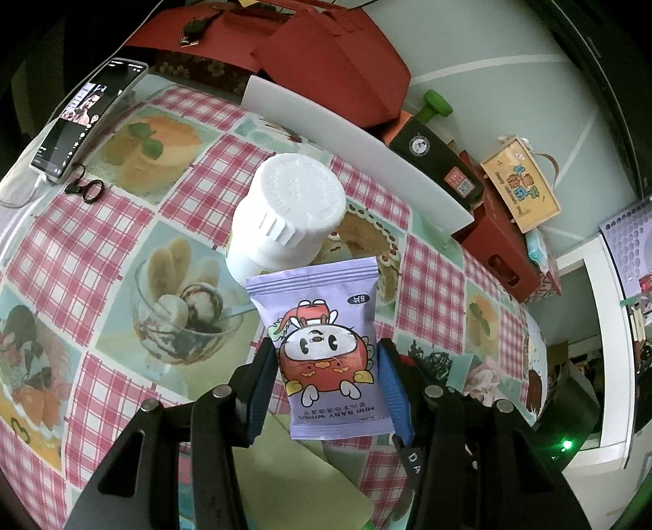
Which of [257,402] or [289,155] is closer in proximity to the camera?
[257,402]

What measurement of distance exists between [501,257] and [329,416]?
507 mm

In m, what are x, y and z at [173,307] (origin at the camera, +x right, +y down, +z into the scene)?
(-0.109, 0.019, 0.157)

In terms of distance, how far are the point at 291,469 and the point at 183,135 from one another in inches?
12.25

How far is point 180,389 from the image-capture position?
0.457 feet

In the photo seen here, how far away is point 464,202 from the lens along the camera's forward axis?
34.8 centimetres

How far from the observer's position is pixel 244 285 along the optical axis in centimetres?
17.8

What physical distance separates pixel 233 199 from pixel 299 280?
136 millimetres

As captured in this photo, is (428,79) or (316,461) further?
(428,79)

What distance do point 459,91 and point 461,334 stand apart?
20.77 inches

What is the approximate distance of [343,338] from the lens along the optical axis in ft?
0.36

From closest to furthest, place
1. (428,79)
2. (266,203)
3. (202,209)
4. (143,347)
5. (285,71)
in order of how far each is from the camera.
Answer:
(266,203) < (143,347) < (202,209) < (285,71) < (428,79)

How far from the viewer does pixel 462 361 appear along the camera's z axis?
0.25 metres

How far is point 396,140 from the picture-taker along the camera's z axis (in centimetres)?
28.1

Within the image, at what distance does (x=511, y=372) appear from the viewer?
33.0 cm

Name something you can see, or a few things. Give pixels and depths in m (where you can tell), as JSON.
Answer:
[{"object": "worktop", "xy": [81, 265]}, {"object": "bottle", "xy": [285, 211], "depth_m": 0.107}, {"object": "wipes pack", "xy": [322, 346], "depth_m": 0.109}]

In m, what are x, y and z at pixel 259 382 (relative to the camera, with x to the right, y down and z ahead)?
(-0.024, 0.037, 0.085)

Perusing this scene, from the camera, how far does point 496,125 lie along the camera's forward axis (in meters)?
0.41
